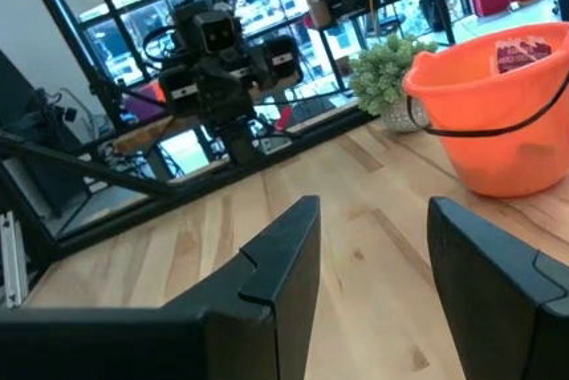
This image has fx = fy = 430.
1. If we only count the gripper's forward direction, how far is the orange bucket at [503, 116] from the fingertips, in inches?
9.5 in.
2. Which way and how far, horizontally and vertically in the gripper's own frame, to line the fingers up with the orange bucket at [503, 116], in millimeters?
Right: 118 mm, down: 44 mm.
